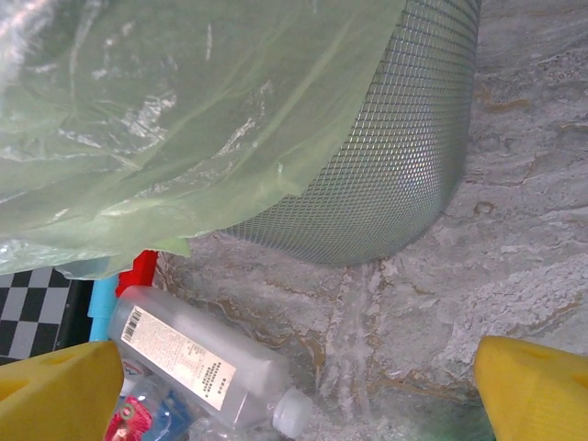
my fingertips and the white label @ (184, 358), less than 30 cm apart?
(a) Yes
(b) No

a

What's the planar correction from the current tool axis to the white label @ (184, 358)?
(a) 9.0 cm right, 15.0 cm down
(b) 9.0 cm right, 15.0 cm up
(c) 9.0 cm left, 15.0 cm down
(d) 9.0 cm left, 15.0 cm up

c

